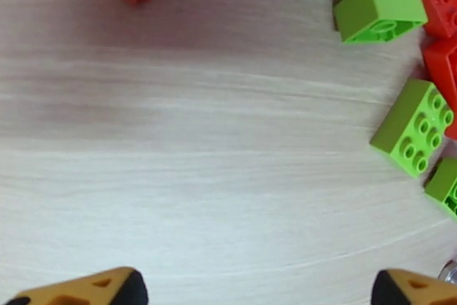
**How far is the green lego at pixel x=409, y=134 from my fingertips (centimetres)?**
12.2

